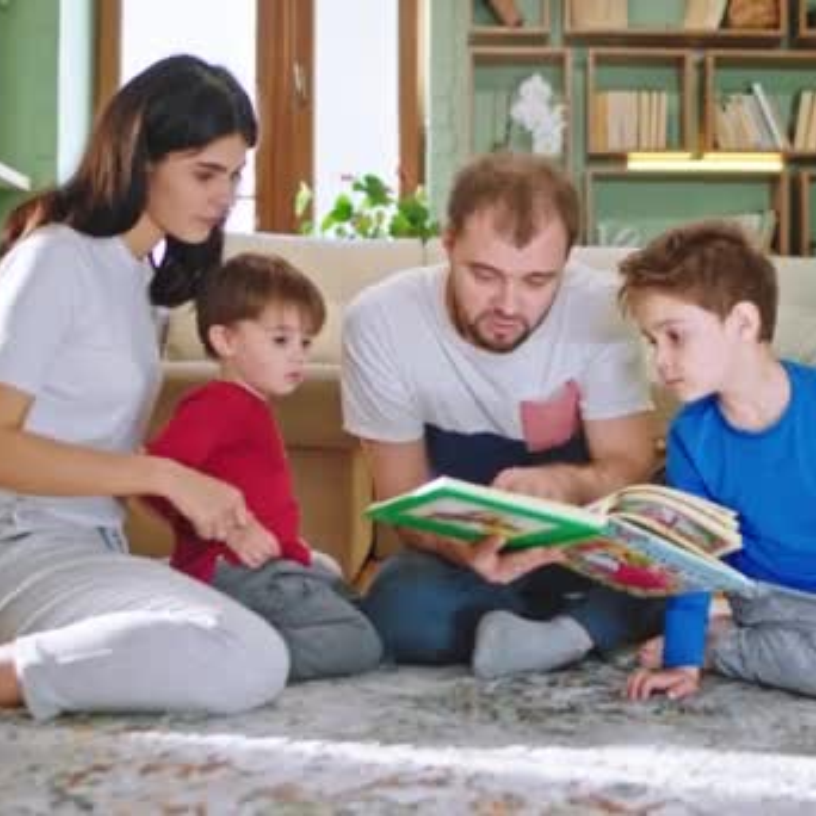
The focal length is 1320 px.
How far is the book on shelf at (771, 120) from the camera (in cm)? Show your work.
Endpoints: (755, 82), (784, 149)
True size ≈ 26.3 cm
Apparent size = √((784 − 755)² + (149 − 82)²) = 73 px
Depth = focal length × true size ÷ apparent size = 1320 × 26.3 ÷ 73 = 475.6 cm
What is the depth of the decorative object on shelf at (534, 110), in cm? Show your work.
Endpoints: (518, 84), (563, 150)
True size ≈ 28.5 cm
Apparent size = √((563 − 518)² + (150 − 84)²) = 80 px
Depth = focal length × true size ÷ apparent size = 1320 × 28.5 ÷ 80 = 470.2 cm
